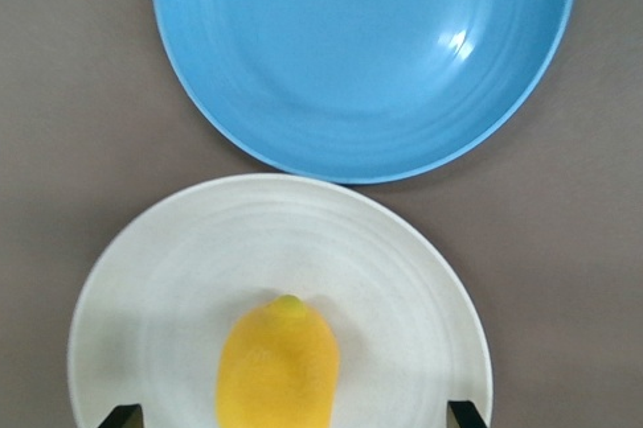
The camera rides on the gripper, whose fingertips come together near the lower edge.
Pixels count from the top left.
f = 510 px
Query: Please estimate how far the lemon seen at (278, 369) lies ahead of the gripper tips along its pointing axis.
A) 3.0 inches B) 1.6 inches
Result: A
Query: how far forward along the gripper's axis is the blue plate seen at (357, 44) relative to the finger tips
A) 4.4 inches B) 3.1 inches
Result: A
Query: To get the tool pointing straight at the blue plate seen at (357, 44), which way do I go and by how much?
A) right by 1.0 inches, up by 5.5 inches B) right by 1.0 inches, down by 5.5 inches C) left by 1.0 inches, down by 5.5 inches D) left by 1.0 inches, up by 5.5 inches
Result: A
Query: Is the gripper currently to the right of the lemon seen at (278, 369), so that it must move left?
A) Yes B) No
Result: A
